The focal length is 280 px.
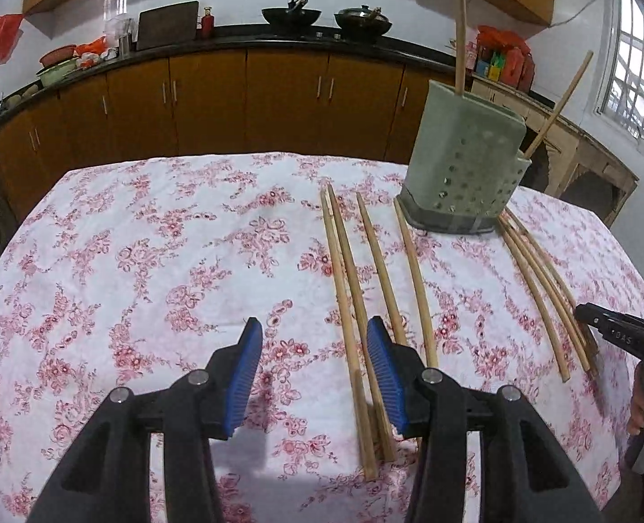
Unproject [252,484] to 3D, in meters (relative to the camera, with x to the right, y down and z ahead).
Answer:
(-0.037, 0.121, 0.110)

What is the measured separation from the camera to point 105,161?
1.19 m

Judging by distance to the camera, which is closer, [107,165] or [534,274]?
[534,274]

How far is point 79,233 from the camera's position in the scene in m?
0.21

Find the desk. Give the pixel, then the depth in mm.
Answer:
(136, 243), 215 mm

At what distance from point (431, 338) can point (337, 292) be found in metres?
0.08

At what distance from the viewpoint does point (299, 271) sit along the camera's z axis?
220 mm

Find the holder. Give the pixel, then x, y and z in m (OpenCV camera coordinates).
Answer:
(463, 166), at (0.133, -0.088, 0.224)

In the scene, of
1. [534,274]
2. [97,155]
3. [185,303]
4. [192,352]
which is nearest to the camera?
[192,352]

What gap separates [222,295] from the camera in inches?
7.61

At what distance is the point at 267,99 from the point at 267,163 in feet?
3.49

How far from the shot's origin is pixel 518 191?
1.366ft

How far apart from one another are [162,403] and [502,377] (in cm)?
22.1

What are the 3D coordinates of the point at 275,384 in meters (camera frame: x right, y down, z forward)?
(-0.028, 0.075, 0.155)

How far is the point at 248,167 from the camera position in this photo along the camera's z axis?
323mm

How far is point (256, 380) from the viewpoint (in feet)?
0.51

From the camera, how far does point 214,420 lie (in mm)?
62

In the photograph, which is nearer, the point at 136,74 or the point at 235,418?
the point at 235,418

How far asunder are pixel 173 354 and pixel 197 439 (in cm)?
12.3
